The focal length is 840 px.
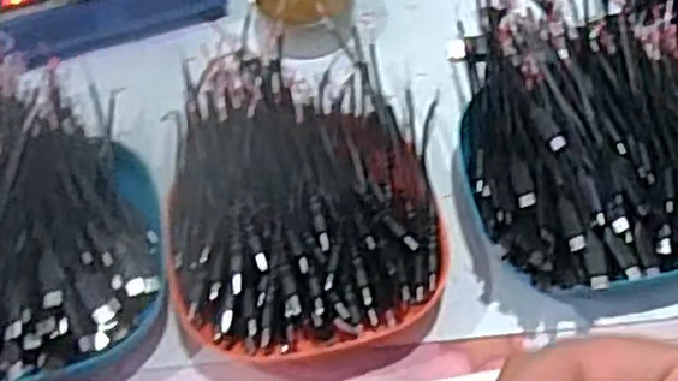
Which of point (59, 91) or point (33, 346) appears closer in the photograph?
point (33, 346)

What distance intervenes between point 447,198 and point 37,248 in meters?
0.216

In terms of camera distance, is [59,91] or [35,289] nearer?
[35,289]

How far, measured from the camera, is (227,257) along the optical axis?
1.320 feet

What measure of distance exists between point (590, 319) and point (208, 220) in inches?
7.78

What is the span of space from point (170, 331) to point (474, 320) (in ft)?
0.505

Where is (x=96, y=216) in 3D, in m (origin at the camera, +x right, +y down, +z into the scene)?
(-0.124, 0.014, 0.432)

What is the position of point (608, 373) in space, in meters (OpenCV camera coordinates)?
(0.071, 0.048, 0.218)

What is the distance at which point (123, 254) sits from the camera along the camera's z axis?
43.0cm

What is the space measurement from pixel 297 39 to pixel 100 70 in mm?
118

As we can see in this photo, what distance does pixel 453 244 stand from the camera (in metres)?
0.450

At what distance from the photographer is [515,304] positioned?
42.4cm

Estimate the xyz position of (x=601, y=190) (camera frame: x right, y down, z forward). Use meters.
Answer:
(0.130, 0.000, 0.412)

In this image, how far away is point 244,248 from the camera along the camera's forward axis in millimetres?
405

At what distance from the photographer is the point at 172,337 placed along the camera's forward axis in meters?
0.424

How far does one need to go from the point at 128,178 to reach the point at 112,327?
0.297 ft

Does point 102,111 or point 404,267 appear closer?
point 404,267

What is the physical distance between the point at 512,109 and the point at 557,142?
0.107 ft

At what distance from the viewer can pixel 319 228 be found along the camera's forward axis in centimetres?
41.4

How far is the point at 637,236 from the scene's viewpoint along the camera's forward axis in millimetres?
408

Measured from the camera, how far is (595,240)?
15.56 inches
